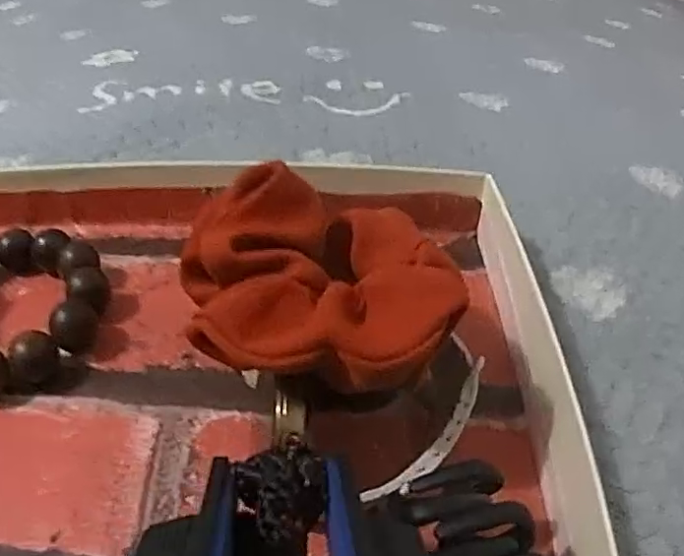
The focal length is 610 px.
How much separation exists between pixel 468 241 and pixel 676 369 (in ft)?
0.36

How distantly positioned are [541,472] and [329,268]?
94mm

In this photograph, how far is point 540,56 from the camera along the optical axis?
1.777 feet

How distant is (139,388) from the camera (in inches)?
7.99

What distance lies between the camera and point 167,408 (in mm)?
197

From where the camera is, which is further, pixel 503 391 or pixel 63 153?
pixel 63 153

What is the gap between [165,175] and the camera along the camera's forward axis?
0.869 feet

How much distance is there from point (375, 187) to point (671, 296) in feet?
0.50

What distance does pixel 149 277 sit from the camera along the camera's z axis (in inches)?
9.83

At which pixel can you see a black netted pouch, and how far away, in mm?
(274, 525), 109 mm

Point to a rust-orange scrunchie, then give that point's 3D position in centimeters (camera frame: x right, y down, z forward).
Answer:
[326, 289], at (-0.4, 0.3, 14.9)

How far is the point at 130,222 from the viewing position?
0.28 metres

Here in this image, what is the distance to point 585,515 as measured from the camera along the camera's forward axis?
0.15m

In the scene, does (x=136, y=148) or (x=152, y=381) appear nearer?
(x=152, y=381)

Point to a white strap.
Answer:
(449, 432)

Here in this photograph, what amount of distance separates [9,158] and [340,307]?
1.015ft

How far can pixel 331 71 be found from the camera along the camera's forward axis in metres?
0.47

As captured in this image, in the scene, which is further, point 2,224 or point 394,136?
point 394,136

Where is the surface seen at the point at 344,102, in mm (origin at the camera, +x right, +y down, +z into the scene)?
(4, -124, 417)

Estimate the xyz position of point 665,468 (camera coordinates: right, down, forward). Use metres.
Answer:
(0.117, 0.065, 0.186)
